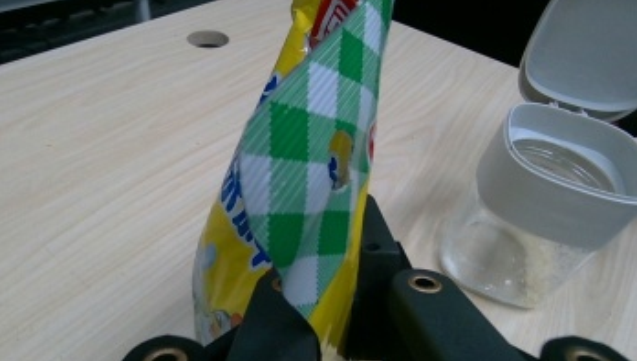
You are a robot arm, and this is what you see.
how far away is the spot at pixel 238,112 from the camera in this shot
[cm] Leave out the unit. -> 37.3
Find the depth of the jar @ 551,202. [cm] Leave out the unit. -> 19.9
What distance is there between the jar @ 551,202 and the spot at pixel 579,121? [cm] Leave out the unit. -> 7.3
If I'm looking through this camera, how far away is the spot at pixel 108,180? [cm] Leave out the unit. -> 28.7
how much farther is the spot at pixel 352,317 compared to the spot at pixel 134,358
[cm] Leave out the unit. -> 2.5
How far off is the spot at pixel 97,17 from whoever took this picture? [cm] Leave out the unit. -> 200.8
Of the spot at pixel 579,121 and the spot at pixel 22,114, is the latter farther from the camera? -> yes
